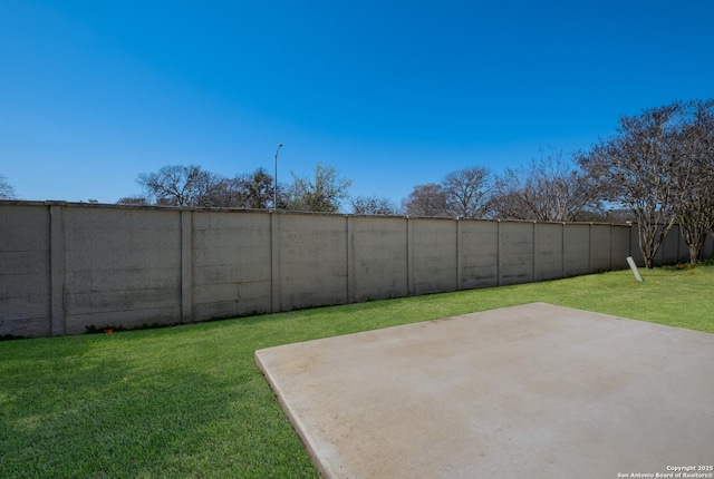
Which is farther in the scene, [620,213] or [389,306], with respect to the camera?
[620,213]

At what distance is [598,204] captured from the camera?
18.6 m

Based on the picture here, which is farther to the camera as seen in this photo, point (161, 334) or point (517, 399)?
point (161, 334)

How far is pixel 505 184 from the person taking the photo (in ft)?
70.0

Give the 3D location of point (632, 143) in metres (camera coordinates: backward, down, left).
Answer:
(-10.99, -3.52, -10.03)

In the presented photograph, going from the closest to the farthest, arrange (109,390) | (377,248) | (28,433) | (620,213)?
(28,433) < (109,390) < (377,248) < (620,213)

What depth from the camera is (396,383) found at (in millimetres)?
2342

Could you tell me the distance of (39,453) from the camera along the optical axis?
1697mm

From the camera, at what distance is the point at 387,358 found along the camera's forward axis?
290 centimetres

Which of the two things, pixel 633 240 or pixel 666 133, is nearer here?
pixel 666 133

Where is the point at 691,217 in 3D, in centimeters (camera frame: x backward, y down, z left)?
(-1241, -90, -1375)

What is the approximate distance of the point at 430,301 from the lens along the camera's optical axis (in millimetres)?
6492

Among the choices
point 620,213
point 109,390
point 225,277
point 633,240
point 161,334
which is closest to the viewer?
point 109,390

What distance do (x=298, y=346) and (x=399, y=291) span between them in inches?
166

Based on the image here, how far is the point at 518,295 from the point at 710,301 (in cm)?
333

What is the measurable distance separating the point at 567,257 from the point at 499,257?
346 cm

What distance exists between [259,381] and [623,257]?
49.3ft

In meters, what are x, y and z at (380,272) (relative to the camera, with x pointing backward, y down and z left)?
(-6.93, 0.76, -0.55)

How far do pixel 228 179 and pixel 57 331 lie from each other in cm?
2415

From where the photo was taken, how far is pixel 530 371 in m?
2.53

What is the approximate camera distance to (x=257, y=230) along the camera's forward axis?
18.4 feet

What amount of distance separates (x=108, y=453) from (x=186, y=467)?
1.70 ft

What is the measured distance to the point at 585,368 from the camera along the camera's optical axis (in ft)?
8.47
